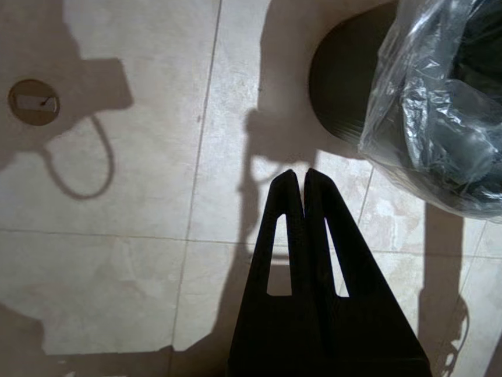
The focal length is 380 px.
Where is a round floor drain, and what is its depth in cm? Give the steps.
Position in the image: (32, 97)
Edge pixels: (34, 80), (34, 125)
Span in the image = 125 - 80 = 45 px
Real span ≈ 5.9 cm
Depth = focal length × real span / span in the image = 380 × 5.9 / 45 = 49.8 cm
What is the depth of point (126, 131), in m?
0.542
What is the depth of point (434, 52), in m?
0.286
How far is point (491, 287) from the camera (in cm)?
84.4
